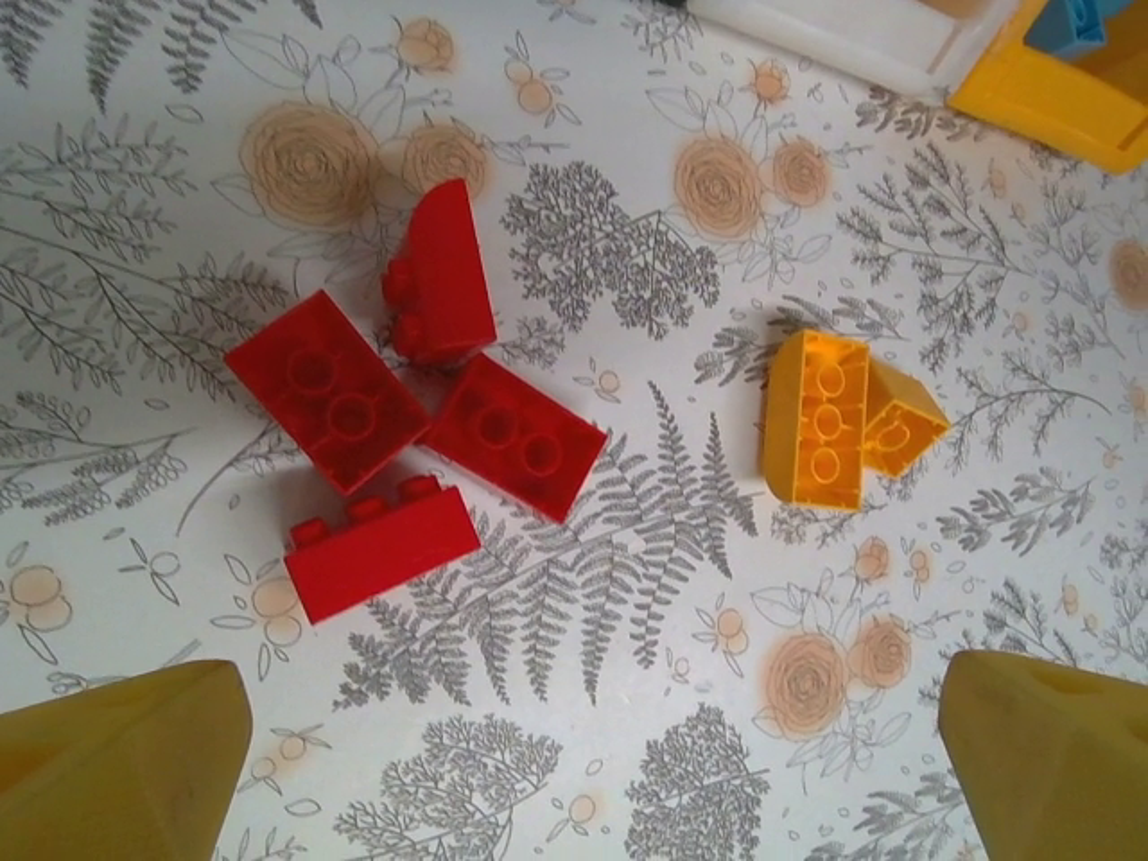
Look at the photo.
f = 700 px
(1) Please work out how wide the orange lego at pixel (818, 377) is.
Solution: 3.7 cm
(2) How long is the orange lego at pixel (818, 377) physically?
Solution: 6.3 cm
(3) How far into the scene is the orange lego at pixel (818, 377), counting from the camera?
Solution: 26.4 cm
